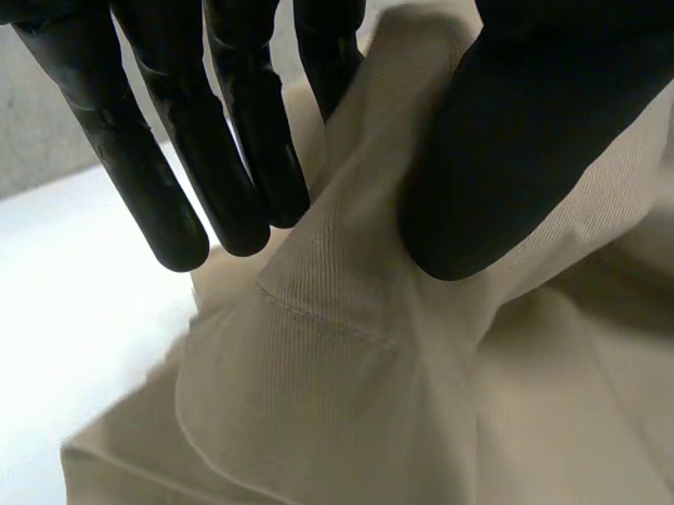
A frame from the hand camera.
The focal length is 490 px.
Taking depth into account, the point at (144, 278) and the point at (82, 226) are 13.1 centimeters apart.
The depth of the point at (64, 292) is 46.2 centimeters.
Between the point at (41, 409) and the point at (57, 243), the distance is 20.9 centimeters.
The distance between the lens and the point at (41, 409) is 37.1 centimeters.
